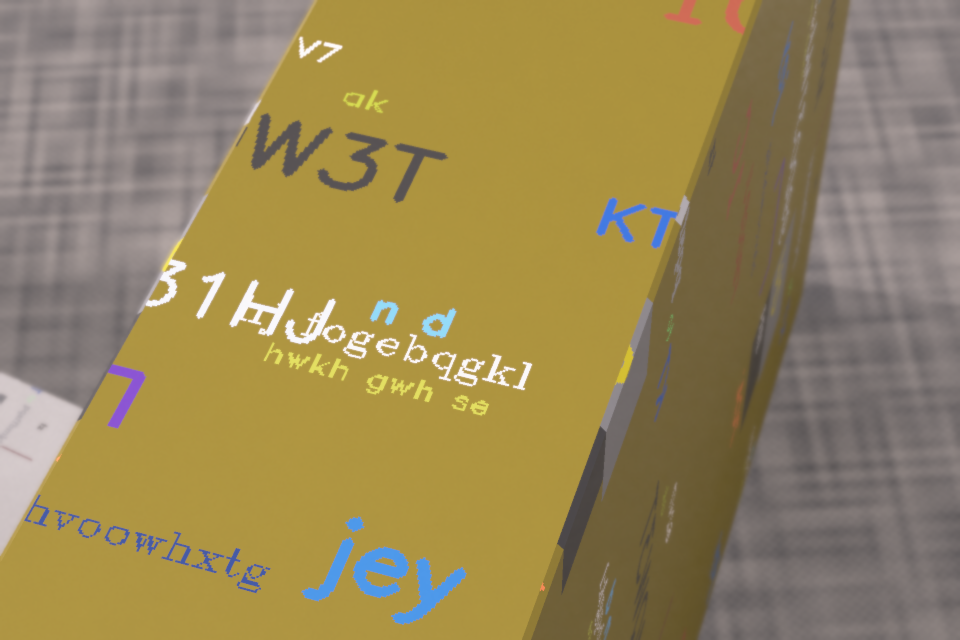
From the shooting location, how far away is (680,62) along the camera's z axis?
0.29 metres

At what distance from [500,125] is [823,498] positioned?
22.3 centimetres

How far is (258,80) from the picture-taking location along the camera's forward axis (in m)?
0.58

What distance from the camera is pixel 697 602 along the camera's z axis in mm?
439

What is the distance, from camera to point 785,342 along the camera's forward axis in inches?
20.02

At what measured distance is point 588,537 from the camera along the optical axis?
261mm

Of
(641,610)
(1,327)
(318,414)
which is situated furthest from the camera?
(1,327)

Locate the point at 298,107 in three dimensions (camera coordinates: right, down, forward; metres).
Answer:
(-0.024, -0.028, 0.290)

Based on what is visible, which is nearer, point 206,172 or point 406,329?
point 406,329

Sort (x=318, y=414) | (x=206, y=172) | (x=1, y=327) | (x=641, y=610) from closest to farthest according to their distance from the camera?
1. (x=318, y=414)
2. (x=641, y=610)
3. (x=1, y=327)
4. (x=206, y=172)

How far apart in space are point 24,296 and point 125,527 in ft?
0.96

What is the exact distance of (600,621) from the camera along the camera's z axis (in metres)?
0.29

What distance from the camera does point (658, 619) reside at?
36.9 cm

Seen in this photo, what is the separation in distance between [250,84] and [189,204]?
0.04 m

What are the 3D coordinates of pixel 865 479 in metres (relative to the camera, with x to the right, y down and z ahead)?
(0.086, 0.036, 0.491)

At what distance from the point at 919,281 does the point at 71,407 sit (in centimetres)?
20.4

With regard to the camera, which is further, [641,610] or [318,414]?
[641,610]

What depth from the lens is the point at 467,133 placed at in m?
0.29

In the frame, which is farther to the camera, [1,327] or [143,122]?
[143,122]

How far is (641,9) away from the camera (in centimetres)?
30.2

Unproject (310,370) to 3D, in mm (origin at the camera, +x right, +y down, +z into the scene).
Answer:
(-20, 6, 260)

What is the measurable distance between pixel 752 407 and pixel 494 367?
0.21 meters
